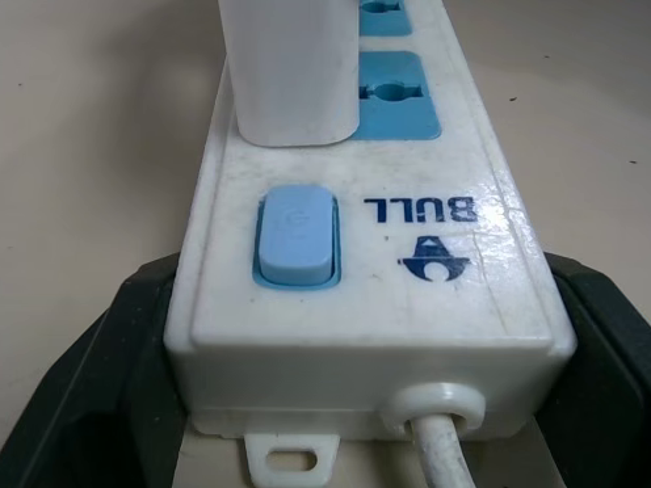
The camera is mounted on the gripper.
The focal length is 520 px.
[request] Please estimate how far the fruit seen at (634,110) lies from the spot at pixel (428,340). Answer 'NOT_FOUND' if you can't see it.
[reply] NOT_FOUND
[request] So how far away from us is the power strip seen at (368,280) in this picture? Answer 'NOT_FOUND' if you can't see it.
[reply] roughly 7.6 centimeters
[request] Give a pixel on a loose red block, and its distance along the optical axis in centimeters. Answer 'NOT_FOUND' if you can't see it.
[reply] NOT_FOUND
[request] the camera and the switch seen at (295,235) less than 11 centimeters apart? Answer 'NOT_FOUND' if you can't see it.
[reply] yep
